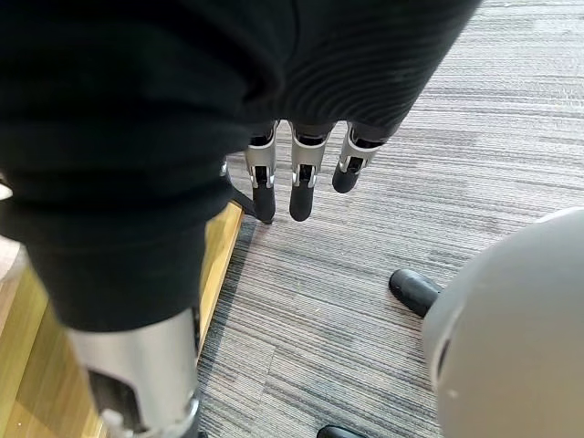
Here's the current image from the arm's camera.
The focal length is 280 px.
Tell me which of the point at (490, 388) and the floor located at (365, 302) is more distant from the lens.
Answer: It would be the floor located at (365, 302).
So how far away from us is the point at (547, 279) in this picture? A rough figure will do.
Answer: The camera is 11 cm from the point at (547, 279).
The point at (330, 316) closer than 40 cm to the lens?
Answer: no
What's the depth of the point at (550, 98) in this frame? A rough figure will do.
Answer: Somewhere near 51 cm.
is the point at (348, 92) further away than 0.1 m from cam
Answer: no
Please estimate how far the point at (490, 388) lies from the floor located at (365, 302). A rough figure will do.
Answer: Around 45 cm.
